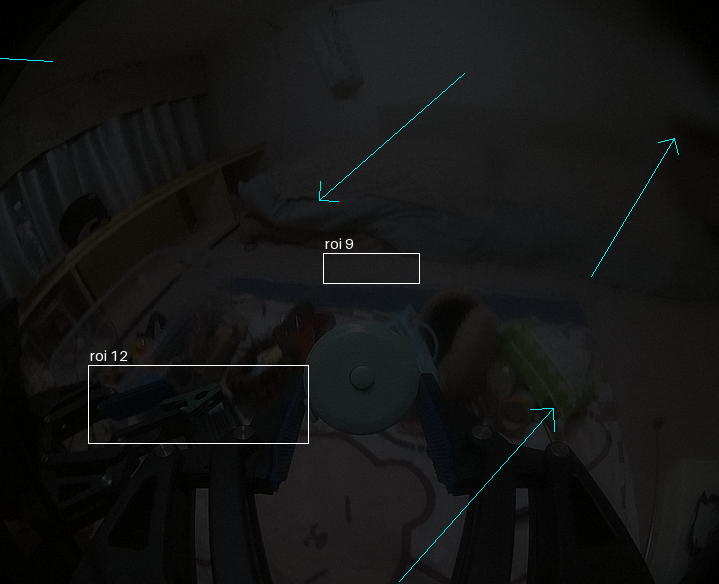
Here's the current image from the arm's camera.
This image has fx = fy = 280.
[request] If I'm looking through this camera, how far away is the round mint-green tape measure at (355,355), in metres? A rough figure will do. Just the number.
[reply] 0.12
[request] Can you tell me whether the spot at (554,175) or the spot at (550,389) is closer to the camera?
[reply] spot at (550,389)
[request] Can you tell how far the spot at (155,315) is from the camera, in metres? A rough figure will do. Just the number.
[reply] 0.49
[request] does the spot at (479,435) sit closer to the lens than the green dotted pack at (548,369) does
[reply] yes
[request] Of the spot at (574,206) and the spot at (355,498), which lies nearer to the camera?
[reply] spot at (355,498)
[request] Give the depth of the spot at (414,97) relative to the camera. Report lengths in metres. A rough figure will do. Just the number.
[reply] 0.85
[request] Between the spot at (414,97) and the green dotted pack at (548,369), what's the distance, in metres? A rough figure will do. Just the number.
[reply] 1.07
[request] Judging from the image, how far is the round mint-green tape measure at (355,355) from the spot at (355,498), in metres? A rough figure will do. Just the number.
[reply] 0.29
